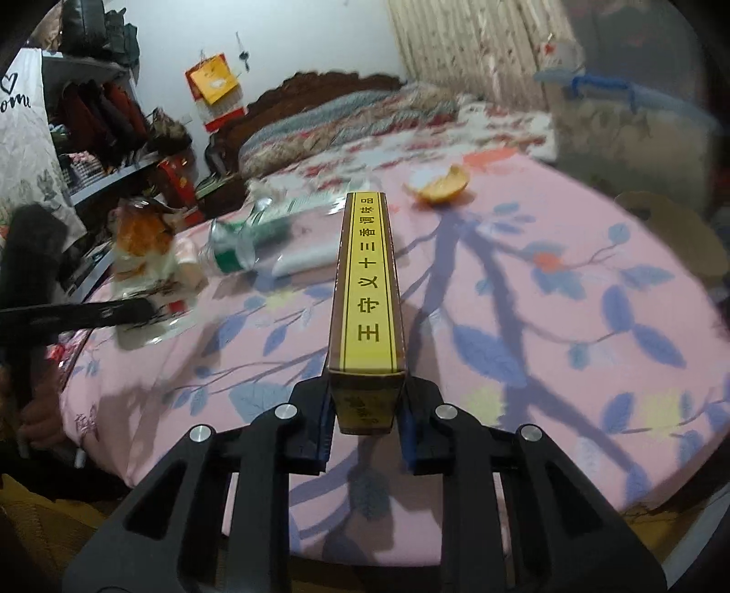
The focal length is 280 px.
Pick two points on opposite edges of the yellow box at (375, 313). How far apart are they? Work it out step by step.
Real size ≈ 2.2 cm
Edges: (332, 313), (400, 313)
Apparent size = 400 - 332 = 68 px
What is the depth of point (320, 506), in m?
0.106
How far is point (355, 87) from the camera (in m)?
1.927
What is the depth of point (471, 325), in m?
0.169
